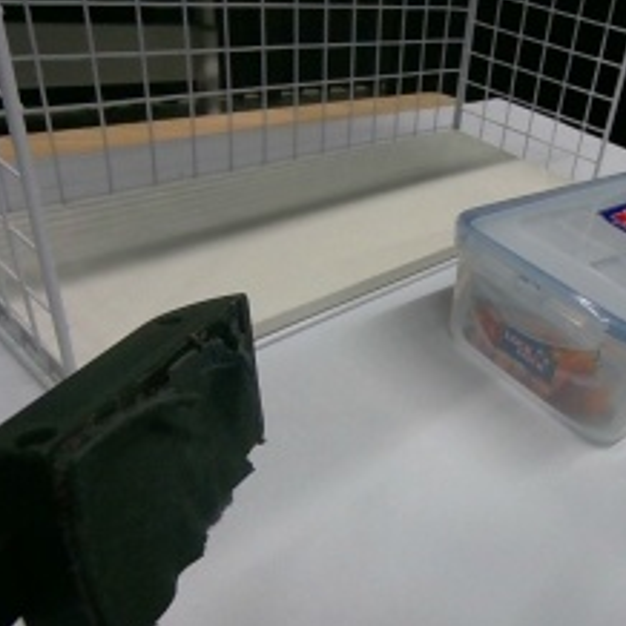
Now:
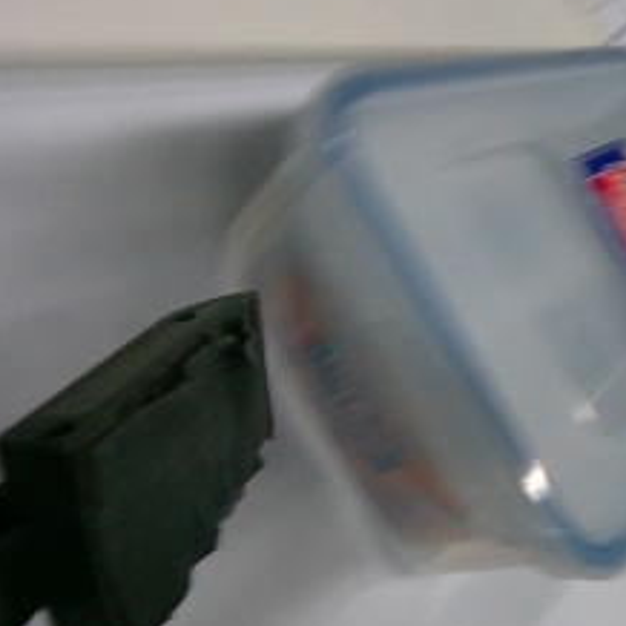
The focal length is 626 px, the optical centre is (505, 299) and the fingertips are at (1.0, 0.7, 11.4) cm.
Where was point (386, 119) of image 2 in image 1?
[488, 223]
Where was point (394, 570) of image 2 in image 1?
[596, 445]
